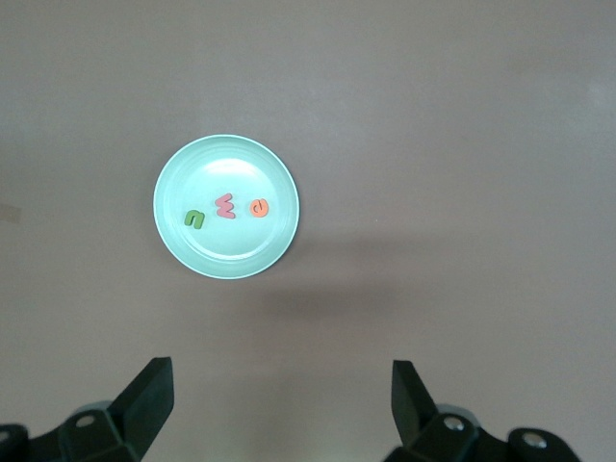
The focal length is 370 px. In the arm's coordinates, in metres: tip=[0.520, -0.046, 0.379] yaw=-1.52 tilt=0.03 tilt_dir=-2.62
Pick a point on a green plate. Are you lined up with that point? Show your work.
Green plate: pixel (226, 261)
Spot straight below the gripper: (297, 237)
Gap right in the image ~ -0.102 m
Gap up in the image ~ -0.031 m
Image right, in the arm's axes = (cos(yaw), sin(yaw)) = (cos(-1.52), sin(-1.52)) = (0.051, -0.999)
Image up, in the arm's axes = (-sin(yaw), cos(yaw)) = (0.999, 0.051)
Move = gap right * image right + gap up * image up = -0.102 * (0.051, -0.999) + (-0.031) * (0.999, 0.051) = (-0.036, 0.100) m
Goal = tip + move = (0.520, -0.046) + (-0.036, 0.100) = (0.484, 0.054) m
Length of the move = sqrt((-0.036)**2 + 0.100**2) = 0.106 m
Lined up (within 0.02 m)? 0.106 >= 0.02, so no
